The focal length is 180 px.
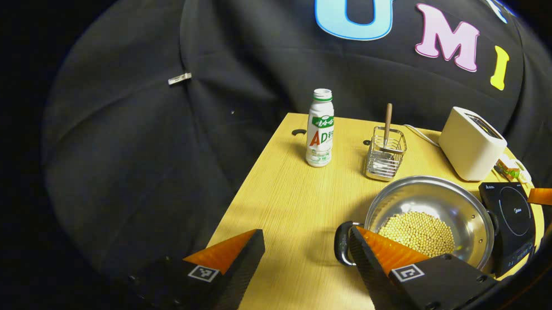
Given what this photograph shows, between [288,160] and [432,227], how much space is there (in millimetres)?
382

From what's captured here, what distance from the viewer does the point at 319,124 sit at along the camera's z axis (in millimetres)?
345

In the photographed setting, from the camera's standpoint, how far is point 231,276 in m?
0.076

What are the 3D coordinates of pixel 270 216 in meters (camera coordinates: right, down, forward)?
(-0.015, 0.128, 0.319)

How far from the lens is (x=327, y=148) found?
1.264 ft

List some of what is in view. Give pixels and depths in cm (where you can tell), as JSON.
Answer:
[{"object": "steel pot", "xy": [455, 205], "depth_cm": 21.7}, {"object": "white bottle", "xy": [320, 135], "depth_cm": 36.1}, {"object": "wire rack", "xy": [385, 156]}, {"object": "white toaster", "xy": [471, 145]}, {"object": "black induction cooktop", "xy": [511, 213]}]

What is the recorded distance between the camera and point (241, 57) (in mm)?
588

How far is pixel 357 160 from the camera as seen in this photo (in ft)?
1.410

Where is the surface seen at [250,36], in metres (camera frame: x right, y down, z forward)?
(-0.121, -0.490, 0.528)

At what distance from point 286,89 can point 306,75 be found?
98 mm

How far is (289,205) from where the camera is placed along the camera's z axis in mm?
338

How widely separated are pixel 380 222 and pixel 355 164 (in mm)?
194

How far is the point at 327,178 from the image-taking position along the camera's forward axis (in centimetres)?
38.9

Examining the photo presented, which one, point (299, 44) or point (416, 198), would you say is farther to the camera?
point (299, 44)

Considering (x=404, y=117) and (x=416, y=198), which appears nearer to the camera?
(x=416, y=198)

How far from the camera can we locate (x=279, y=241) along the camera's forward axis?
27.4 cm

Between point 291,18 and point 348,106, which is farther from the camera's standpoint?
point 348,106

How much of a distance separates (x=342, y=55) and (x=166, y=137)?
0.704 m
